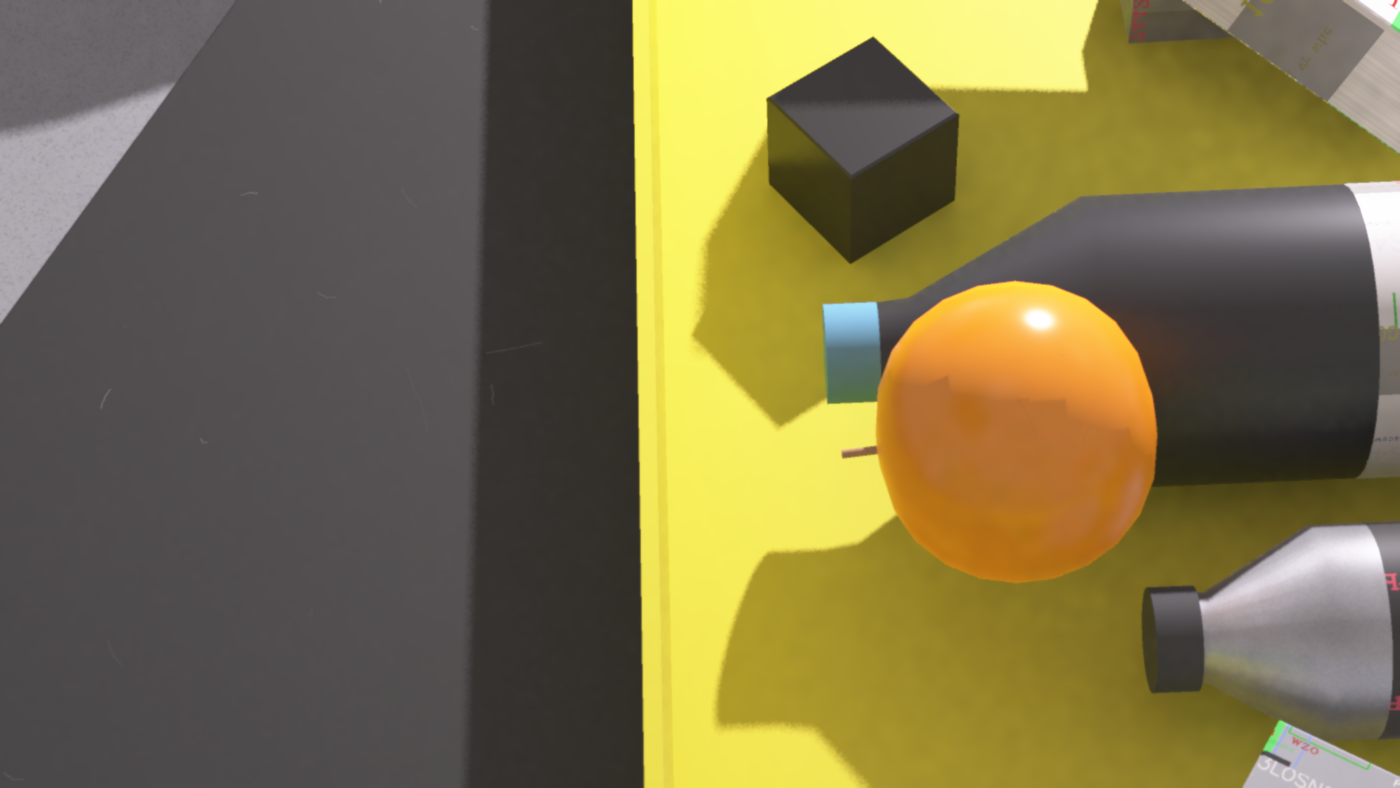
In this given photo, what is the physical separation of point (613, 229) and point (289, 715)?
20.5 centimetres

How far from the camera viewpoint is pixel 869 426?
34.39 inches

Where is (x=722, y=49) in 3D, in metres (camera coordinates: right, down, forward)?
(0.008, -0.120, 0.972)

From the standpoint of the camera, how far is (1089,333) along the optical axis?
0.738 metres

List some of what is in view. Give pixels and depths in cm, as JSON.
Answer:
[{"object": "cube", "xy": [862, 148], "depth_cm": 88.4}]

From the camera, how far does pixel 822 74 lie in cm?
90.3

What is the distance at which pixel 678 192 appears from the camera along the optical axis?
0.934 m

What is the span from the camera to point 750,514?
0.856 m

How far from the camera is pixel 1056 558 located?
0.742 metres

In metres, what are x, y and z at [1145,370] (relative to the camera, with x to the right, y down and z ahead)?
(0.127, -0.007, 0.791)

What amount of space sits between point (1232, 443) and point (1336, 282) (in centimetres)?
5.5

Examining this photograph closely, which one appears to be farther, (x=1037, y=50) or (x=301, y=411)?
(x=1037, y=50)

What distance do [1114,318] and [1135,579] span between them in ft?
0.297

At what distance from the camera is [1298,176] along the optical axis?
927 mm

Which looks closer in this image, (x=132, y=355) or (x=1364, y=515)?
(x=1364, y=515)

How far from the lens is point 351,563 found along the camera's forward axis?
0.855m

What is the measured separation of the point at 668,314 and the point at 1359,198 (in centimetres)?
22.4

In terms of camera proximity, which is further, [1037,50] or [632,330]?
[1037,50]
